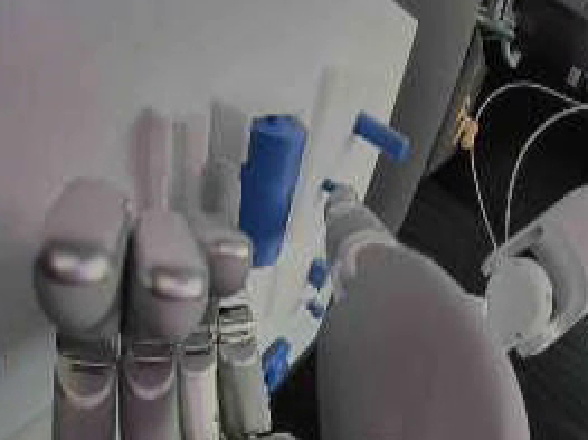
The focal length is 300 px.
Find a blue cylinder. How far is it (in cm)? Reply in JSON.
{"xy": [267, 177], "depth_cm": 12.5}
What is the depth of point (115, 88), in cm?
8.4
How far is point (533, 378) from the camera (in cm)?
115.9
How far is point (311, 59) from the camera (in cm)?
14.8
